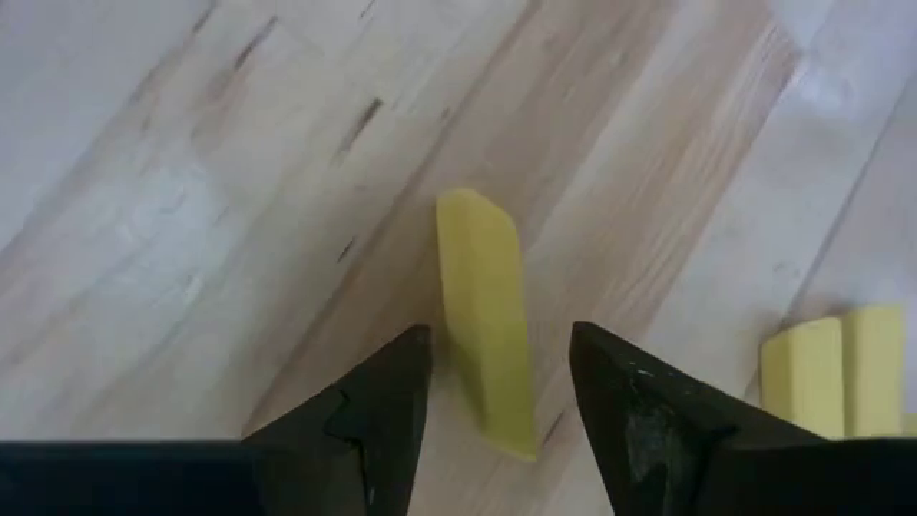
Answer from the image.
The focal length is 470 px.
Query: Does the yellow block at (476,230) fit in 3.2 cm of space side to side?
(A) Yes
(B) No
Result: A
